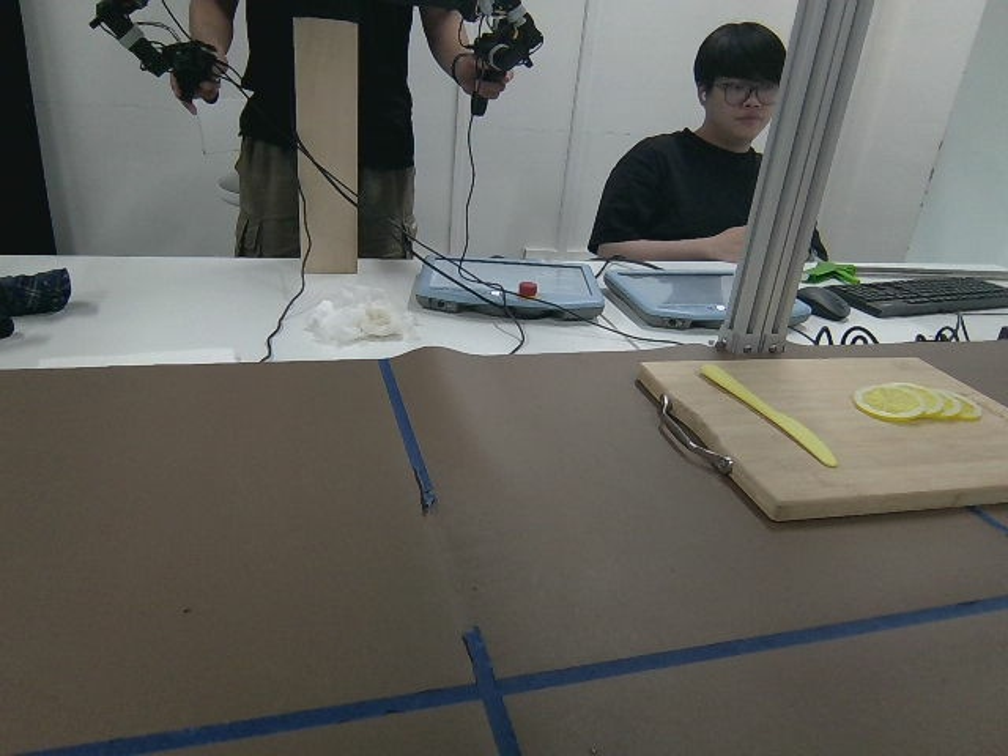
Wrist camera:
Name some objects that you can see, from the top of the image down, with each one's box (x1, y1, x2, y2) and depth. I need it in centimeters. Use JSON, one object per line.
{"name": "wooden plank", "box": [295, 17, 359, 272], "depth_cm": 111.2}
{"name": "green cloth", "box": [805, 261, 860, 284], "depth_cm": 151.2}
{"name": "dark plaid fabric", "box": [0, 269, 71, 317], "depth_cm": 97.1}
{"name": "black keyboard", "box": [830, 276, 1008, 318], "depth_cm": 141.7}
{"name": "black computer mouse", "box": [797, 287, 850, 321], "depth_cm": 127.4}
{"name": "white crumpled tissue", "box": [306, 287, 416, 345], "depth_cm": 101.2}
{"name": "wooden cutting board", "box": [638, 358, 1008, 521], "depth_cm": 55.6}
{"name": "yellow knife", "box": [701, 364, 838, 468], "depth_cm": 67.7}
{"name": "lemon slice", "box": [852, 383, 925, 422], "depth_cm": 64.9}
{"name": "lemon slice", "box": [891, 383, 945, 417], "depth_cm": 65.0}

